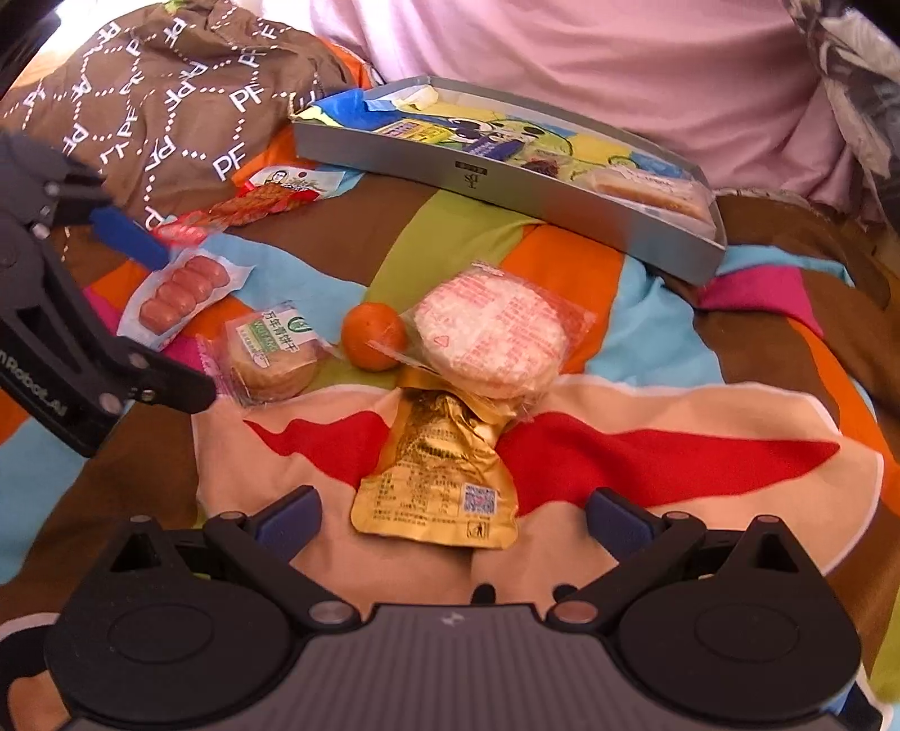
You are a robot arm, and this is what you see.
Which is the smaller physical object here, the pink round cracker pack or the small orange at (373, 336)?
A. the small orange
B. the pink round cracker pack
-> A.
Which direction, right or left, would a robot push the small orange at (373, 336) to get it to the shallow grey tray at (563, 194)?
A. right
B. left
-> A.
What displacement of the small orange at (373, 336), in camera-frame left/right, up/down and forward/back, would make it coincide with the pink round cracker pack at (493, 332)?
A. 5.9 cm right, 0.0 cm up, 1.1 cm back
B. 5.9 cm left, 0.0 cm up, 1.1 cm back
-> A.
camera-relative depth of the shallow grey tray at (563, 194) versus the crinkled gold foil pouch: closer or farther?
A. closer
B. farther
-> B.
In the frame, which way do you look from the small orange at (373, 336) to find the shallow grey tray at (563, 194): down or up?
A. down
B. up
-> B.
